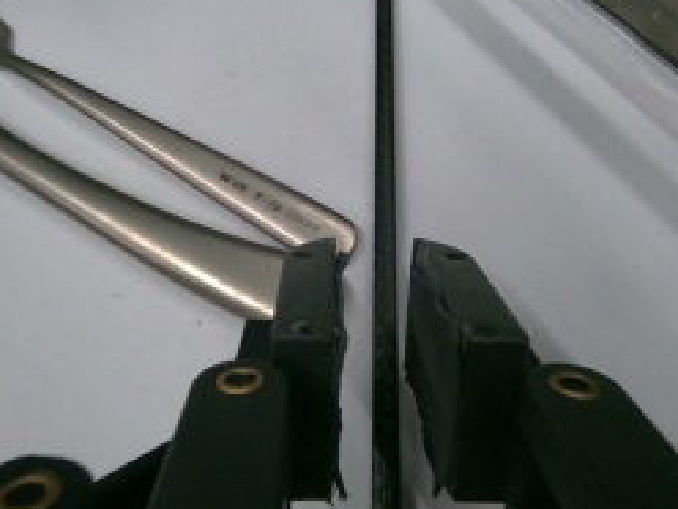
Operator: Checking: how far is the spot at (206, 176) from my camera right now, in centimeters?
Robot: I'd say 15.0 cm.
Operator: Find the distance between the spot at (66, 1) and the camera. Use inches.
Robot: 7.5 in or so.
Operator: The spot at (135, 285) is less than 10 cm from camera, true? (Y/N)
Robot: N
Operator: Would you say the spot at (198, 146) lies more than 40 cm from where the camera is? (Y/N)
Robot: N
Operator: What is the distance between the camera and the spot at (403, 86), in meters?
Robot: It's 0.156 m away.
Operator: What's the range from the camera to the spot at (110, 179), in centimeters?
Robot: It's roughly 15.5 cm from the lens.
